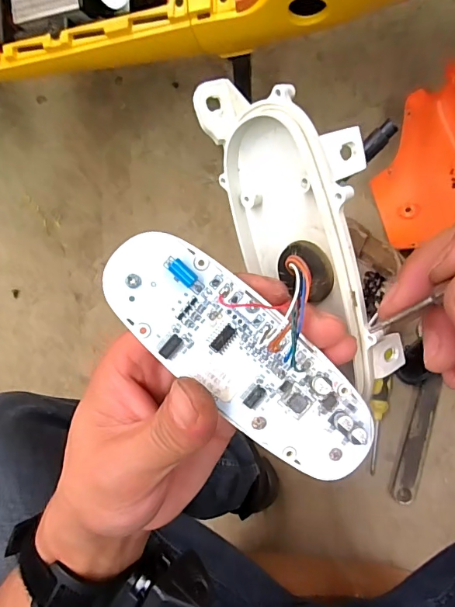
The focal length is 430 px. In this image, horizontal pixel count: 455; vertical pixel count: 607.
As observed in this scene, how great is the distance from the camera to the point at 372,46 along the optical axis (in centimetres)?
73.4

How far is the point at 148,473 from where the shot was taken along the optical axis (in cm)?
16.3

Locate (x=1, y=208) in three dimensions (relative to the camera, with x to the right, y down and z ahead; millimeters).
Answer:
(-440, -179, 881)

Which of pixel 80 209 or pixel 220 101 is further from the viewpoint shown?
pixel 80 209

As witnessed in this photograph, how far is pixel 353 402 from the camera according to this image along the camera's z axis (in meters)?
0.16

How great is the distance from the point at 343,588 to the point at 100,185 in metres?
0.76

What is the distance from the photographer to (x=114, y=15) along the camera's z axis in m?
0.57

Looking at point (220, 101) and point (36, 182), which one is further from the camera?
point (36, 182)

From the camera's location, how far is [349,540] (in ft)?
2.12

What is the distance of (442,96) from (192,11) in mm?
382

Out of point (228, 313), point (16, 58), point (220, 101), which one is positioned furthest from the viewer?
point (16, 58)

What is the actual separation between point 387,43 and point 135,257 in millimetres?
750

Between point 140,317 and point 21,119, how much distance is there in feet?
2.90

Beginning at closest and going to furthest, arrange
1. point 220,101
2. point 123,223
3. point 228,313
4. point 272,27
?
1. point 228,313
2. point 220,101
3. point 272,27
4. point 123,223

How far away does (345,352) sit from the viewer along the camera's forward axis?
16.2cm

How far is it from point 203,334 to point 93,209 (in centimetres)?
73.5

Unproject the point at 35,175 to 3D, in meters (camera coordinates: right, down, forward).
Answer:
(-0.368, -0.238, 0.870)

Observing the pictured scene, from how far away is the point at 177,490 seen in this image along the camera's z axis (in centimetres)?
20.9

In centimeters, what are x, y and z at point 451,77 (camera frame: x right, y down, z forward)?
(30.9, -30.7, 62.8)

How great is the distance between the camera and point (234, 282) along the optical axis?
0.16 m

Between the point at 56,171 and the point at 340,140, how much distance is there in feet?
2.70

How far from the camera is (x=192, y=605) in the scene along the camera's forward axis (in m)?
0.21
